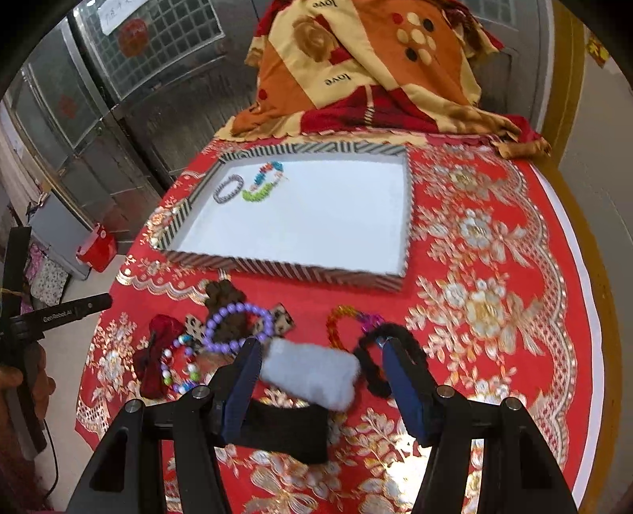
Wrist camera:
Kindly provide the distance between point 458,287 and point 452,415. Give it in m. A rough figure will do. around 0.20 m
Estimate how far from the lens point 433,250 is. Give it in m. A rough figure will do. around 0.26 m
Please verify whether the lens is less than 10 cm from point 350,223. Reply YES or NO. NO
